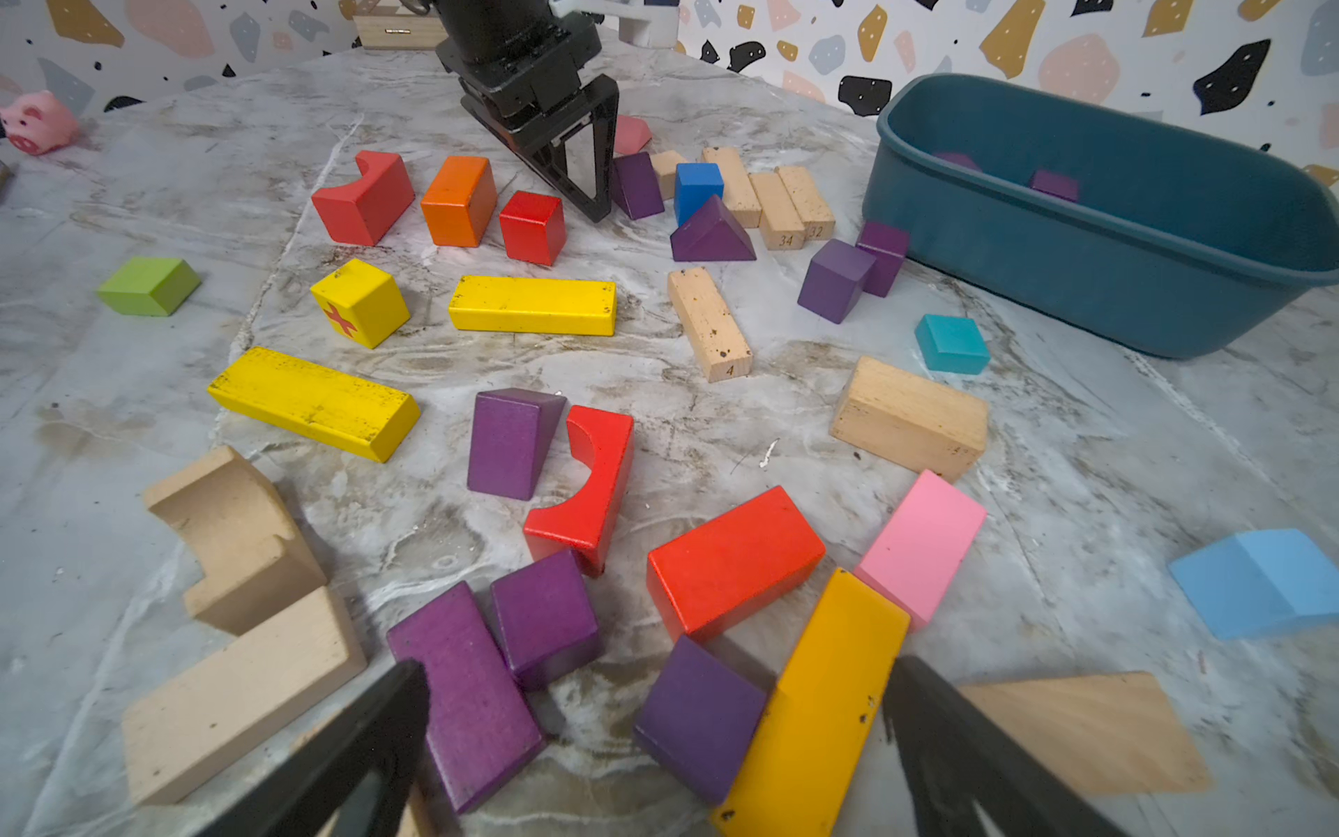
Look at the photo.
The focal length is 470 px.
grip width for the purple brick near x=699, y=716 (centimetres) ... 3
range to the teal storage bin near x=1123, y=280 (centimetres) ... 26
